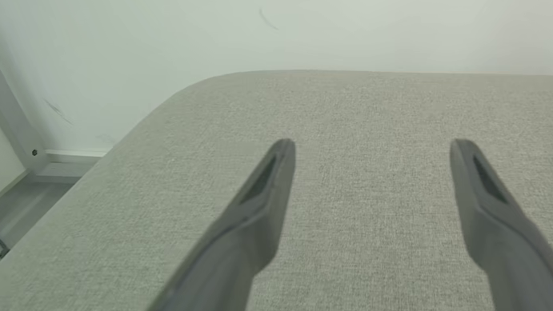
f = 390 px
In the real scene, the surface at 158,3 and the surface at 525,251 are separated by 0.679 meters, point to point.
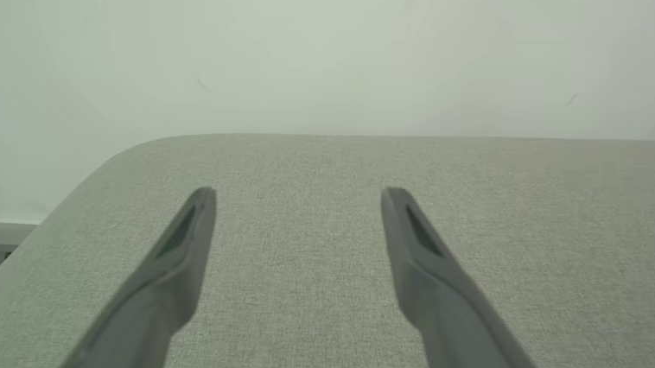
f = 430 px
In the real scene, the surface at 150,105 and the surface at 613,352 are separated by 0.633 meters, point to point.
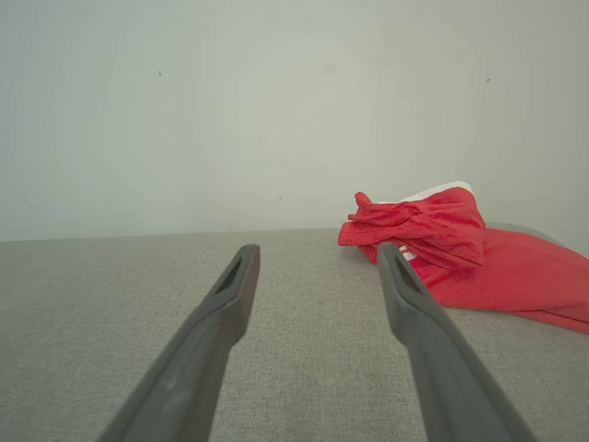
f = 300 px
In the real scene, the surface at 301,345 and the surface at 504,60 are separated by 0.552 meters, point to point.
